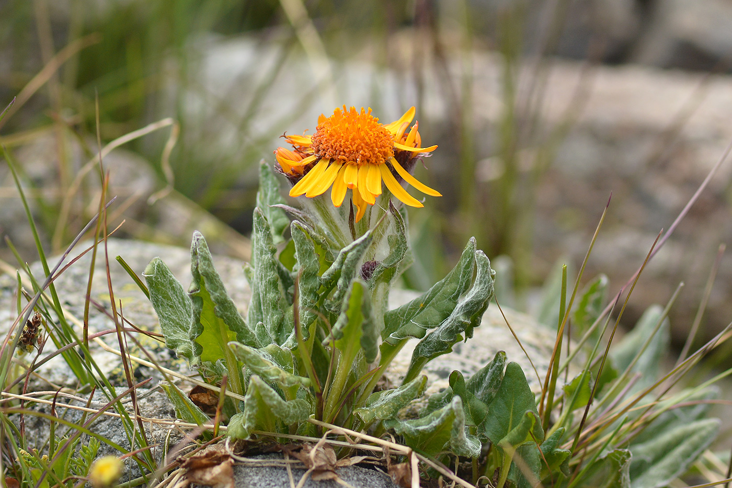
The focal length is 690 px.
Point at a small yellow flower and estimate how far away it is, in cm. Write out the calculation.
Location: (355, 159)
Endpoints: (277, 160), (435, 147)
Apparent size = √((435 - 277)² + (160 - 147)²) = 159 px
Physical size ≈ 2.9 cm
Depth = focal length × physical size / apparent size = 690 × 2.9 / 159 = 12.6 cm
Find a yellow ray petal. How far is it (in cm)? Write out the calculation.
Location: (413, 179)
Endpoints: (389, 160), (441, 195)
Apparent size = √((441 - 389)² + (195 - 160)²) = 63 px
Physical size ≈ 1.2 cm
Depth = focal length × physical size / apparent size = 690 × 1.2 / 63 = 13.1 cm
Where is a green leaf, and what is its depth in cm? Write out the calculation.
Location: (457, 319)
Endpoints: (407, 381), (492, 270)
Apparent size = √((492 - 407)² + (381 - 270)²) = 140 px
Physical size ≈ 2.6 cm
Depth = focal length × physical size / apparent size = 690 × 2.6 / 140 = 12.8 cm
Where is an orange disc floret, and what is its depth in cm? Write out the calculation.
Location: (353, 138)
Endpoints: (312, 134), (393, 143)
Apparent size = √((393 - 312)² + (143 - 134)²) = 81 px
Physical size ≈ 1.5 cm
Depth = focal length × physical size / apparent size = 690 × 1.5 / 81 = 12.8 cm
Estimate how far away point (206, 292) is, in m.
0.127
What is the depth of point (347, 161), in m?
0.125
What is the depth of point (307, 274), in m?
0.131
